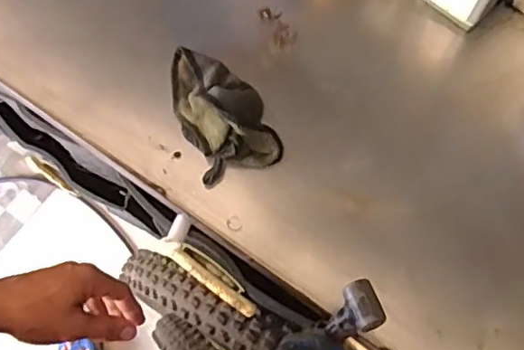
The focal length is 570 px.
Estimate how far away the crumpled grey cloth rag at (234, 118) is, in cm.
62.2
